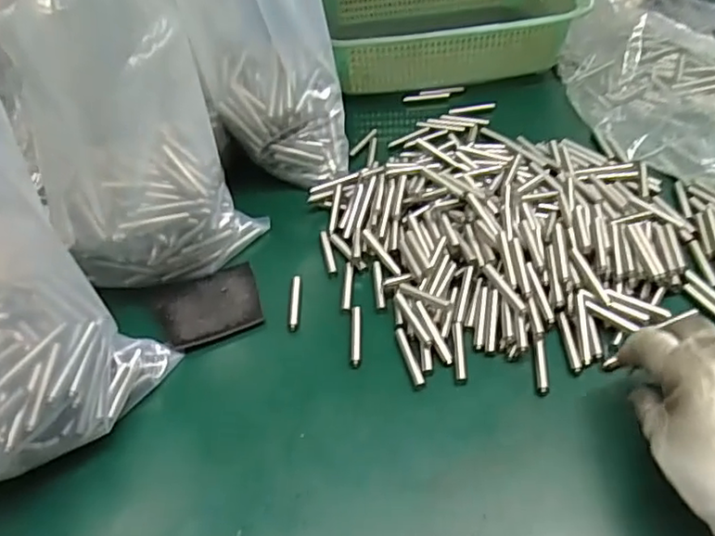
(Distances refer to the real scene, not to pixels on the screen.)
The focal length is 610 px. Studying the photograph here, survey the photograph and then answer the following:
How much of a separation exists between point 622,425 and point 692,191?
0.255 meters

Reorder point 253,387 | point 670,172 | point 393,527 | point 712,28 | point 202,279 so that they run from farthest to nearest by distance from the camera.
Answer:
point 712,28, point 670,172, point 202,279, point 253,387, point 393,527

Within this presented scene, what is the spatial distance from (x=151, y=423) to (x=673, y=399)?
308mm

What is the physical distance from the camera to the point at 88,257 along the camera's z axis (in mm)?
439

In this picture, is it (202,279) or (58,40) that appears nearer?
(58,40)

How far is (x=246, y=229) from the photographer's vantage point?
50.9 cm

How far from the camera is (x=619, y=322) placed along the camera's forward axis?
414 mm

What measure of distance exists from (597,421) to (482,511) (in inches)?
3.59

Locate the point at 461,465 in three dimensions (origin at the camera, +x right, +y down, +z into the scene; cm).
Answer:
(6.0, 11.4, 35.4)

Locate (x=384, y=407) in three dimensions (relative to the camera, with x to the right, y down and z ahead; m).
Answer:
(0.017, 0.088, 0.387)

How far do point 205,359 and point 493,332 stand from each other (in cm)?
20.1

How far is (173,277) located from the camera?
0.481 metres

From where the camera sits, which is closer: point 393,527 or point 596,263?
point 393,527

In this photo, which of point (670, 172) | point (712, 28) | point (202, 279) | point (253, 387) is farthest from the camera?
point (712, 28)

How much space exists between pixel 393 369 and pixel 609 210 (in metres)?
0.232

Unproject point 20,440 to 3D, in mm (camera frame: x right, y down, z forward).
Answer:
(-179, 92, 327)

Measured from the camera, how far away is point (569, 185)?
1.670ft

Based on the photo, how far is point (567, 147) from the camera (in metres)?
0.570

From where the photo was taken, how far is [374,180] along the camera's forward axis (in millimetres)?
526

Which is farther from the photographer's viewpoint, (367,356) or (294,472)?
(367,356)

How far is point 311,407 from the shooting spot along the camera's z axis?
39.6 cm

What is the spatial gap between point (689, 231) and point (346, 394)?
299 millimetres

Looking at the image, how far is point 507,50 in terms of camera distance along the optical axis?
2.082ft
